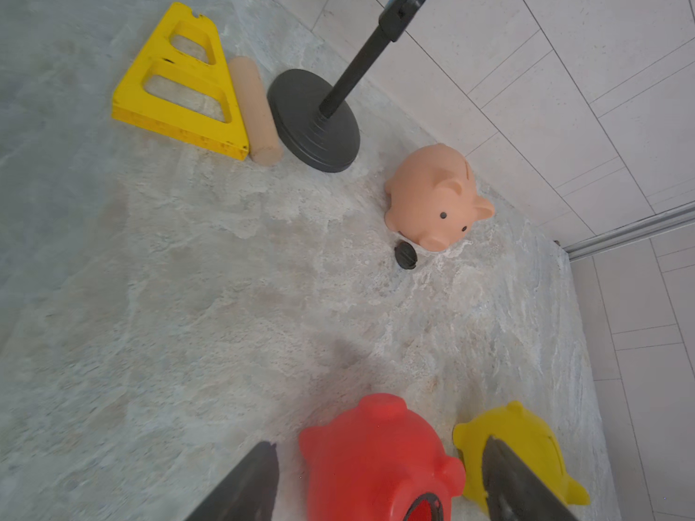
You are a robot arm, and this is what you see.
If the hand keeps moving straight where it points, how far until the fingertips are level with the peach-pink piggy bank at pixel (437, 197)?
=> 269 millimetres.
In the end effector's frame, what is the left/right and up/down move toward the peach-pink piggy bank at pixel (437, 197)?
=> You'd go 59 millimetres right and 5 millimetres up.
